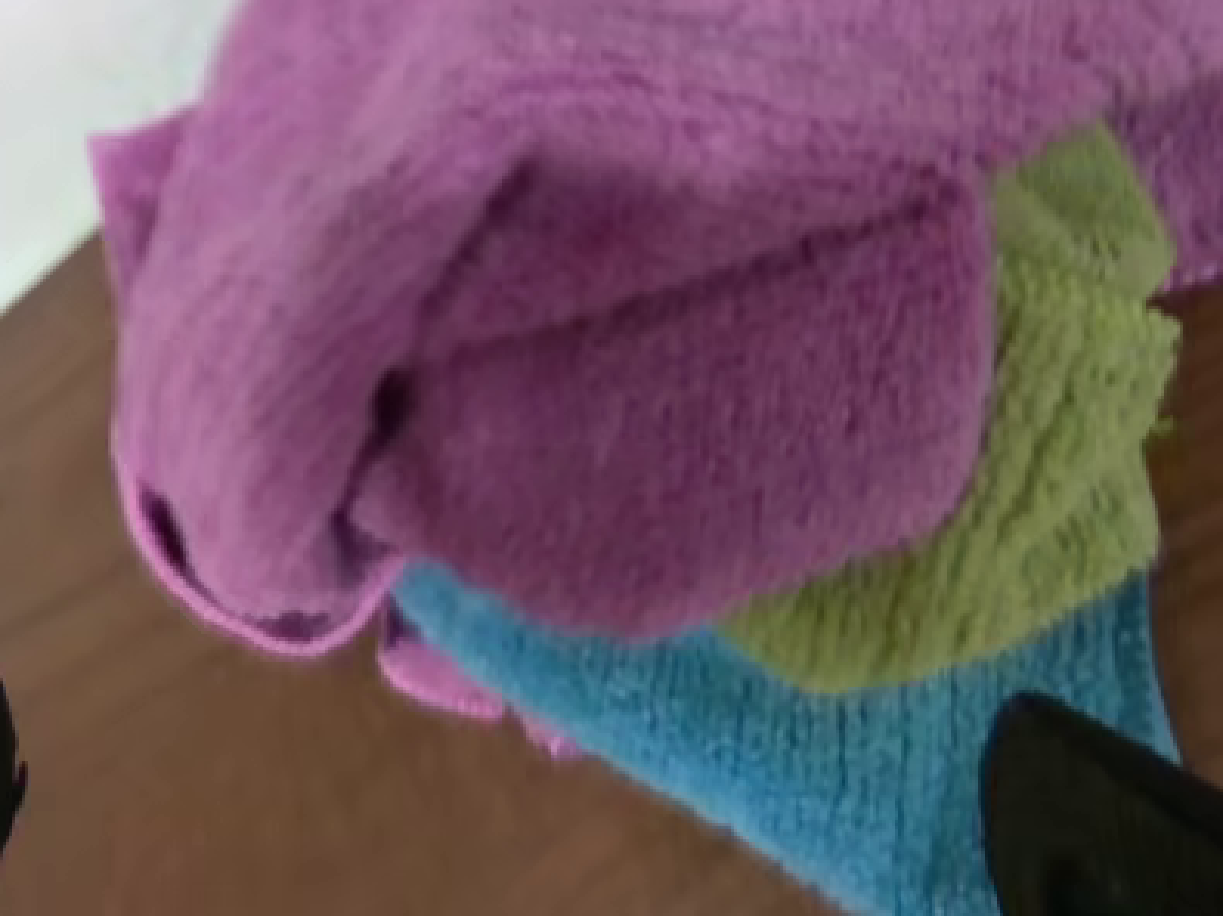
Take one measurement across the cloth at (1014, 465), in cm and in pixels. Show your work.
Physical size ≈ 7.3 cm
Endpoints: (881, 683), (1161, 227)
Apparent size = sqrt((1161 - 881)^2 + (683 - 227)^2) = 535 px
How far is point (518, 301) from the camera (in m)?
0.127
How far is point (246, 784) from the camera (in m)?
0.231
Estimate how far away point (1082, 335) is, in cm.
11.7
